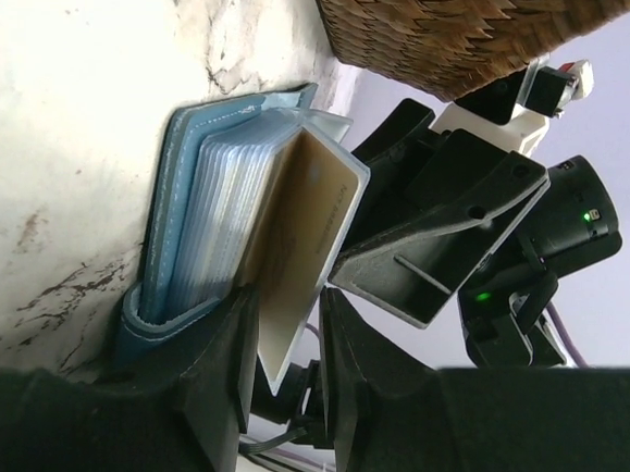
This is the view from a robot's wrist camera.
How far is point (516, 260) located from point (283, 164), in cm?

24.0 cm

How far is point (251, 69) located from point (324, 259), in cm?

5.9 cm

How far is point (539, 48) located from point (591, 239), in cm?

21.3 cm

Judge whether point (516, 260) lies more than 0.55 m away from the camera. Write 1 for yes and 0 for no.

0

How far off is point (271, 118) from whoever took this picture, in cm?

13.2 cm

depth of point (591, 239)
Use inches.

11.3 in

